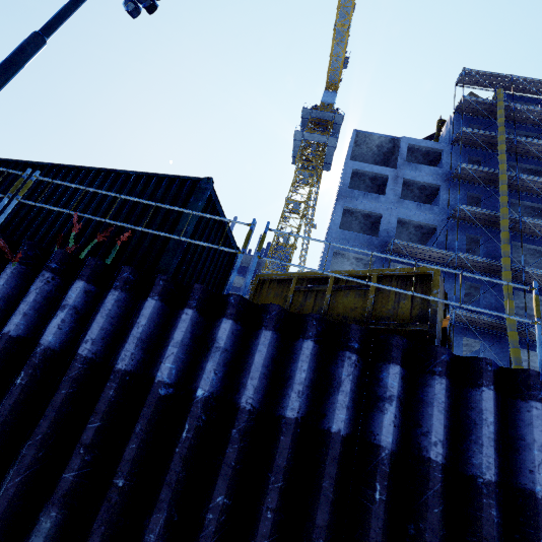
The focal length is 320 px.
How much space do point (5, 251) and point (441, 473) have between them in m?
5.67

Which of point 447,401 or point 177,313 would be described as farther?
point 177,313

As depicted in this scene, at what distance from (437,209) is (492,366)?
79.1ft

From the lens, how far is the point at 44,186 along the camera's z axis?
6.96m

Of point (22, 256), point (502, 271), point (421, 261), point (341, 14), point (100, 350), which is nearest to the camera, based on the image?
point (100, 350)

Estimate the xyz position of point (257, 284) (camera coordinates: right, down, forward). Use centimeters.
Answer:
(-30, 32, 704)

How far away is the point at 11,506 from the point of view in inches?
118

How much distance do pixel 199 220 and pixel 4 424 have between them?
4211 millimetres

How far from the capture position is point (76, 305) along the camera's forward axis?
403 cm

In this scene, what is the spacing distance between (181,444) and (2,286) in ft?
10.2

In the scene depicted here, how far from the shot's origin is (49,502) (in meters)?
2.99

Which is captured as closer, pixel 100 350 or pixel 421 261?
pixel 100 350

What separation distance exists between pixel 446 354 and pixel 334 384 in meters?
1.33

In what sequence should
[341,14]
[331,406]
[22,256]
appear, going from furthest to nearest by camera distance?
1. [341,14]
2. [22,256]
3. [331,406]

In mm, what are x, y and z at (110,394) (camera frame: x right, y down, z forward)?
(-1772, 1365, 3470)

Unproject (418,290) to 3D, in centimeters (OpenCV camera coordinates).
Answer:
(237, 34, 524)

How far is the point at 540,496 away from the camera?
3020 millimetres

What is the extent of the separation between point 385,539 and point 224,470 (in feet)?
5.33

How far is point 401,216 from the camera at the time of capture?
24.5 meters

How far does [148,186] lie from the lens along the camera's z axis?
654cm

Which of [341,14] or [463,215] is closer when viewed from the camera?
[463,215]

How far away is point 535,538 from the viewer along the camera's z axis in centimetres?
288

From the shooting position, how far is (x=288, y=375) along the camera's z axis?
364 cm
